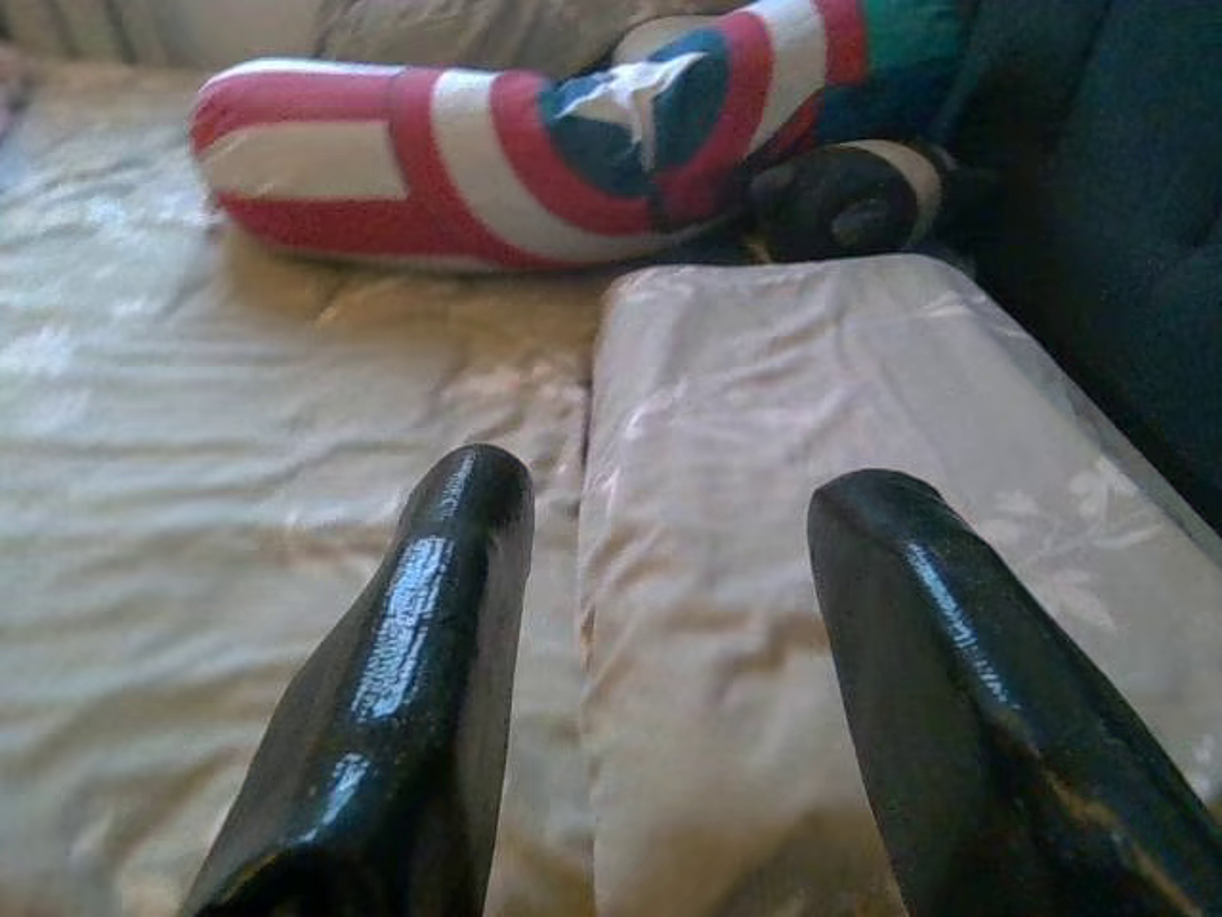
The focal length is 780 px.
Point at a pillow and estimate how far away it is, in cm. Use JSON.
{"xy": [468, 170], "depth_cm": 78.0}
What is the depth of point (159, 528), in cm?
55.8
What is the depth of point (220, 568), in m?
0.54
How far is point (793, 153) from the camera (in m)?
0.84
